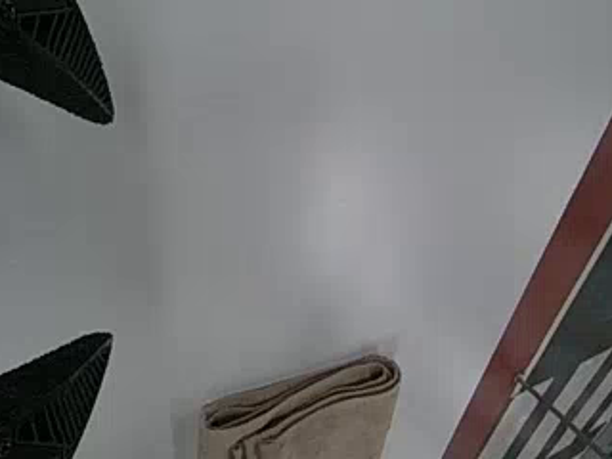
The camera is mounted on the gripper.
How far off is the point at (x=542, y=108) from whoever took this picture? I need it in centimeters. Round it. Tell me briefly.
The depth at the point at (x=542, y=108) is 38 cm.
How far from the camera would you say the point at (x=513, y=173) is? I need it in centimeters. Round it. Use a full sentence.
In this image, the depth of the point at (x=513, y=173) is roughly 41 cm.
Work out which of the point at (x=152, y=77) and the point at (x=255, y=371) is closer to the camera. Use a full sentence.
Between the point at (x=152, y=77) and the point at (x=255, y=371), the lens is nearest to the point at (x=152, y=77).
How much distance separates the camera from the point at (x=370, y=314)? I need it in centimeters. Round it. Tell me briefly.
The depth of the point at (x=370, y=314) is 41 cm.
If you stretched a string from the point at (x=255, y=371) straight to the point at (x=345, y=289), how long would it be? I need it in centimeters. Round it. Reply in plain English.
Straight-line distance, the point at (x=255, y=371) to the point at (x=345, y=289): 11 cm.
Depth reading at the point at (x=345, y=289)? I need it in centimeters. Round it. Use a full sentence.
The distance from the camera to the point at (x=345, y=289) comes out to 38 cm.
